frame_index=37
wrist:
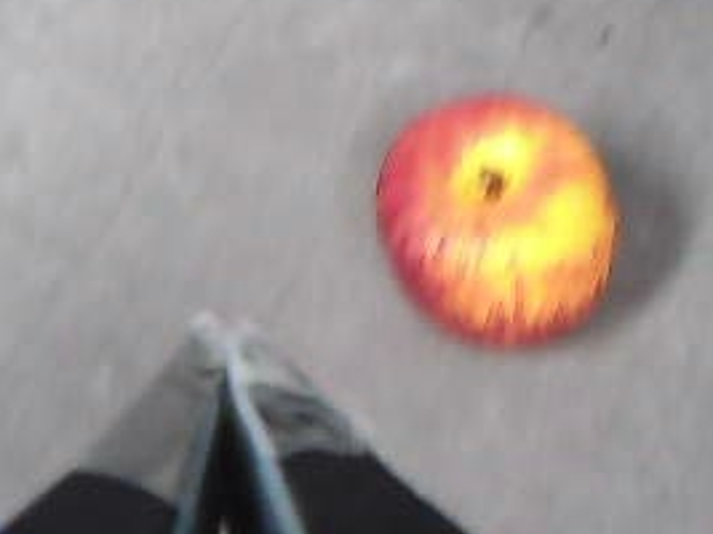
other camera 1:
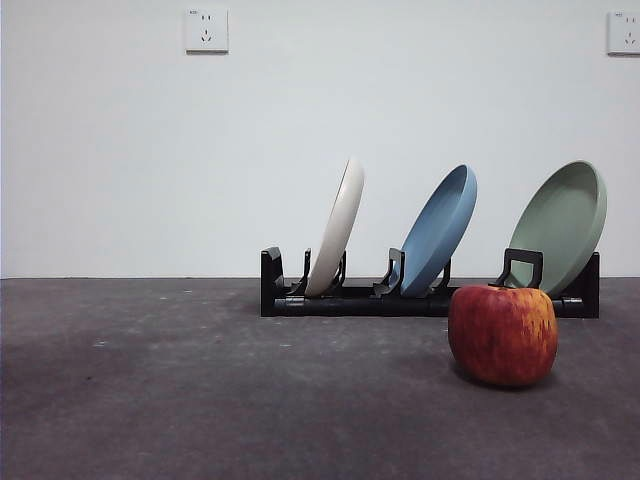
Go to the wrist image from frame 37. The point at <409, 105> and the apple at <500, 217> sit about 113 mm from each other.
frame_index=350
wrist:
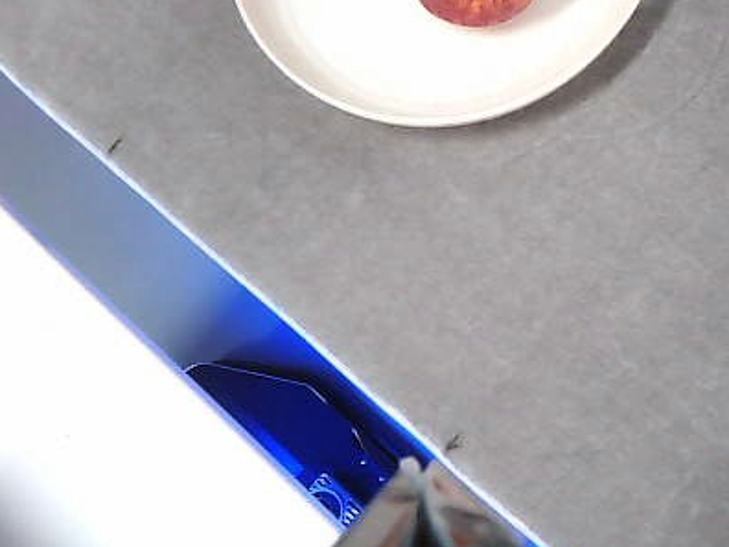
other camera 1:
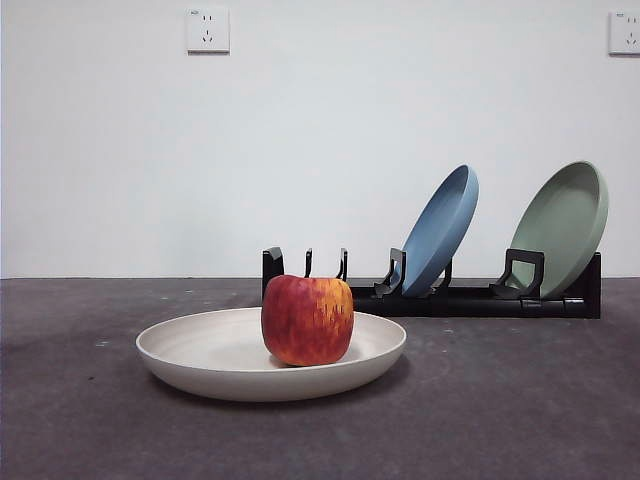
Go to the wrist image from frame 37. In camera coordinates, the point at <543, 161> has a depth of 351 mm.
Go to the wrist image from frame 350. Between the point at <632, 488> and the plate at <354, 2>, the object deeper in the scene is the plate at <354, 2>.
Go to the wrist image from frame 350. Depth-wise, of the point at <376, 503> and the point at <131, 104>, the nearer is the point at <376, 503>.
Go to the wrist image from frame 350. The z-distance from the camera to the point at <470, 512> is 111 mm.
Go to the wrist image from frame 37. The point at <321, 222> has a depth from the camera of 433 mm.
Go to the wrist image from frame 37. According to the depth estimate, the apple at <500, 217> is 345 mm from the camera.
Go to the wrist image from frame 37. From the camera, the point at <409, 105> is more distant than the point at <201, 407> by 336 mm.
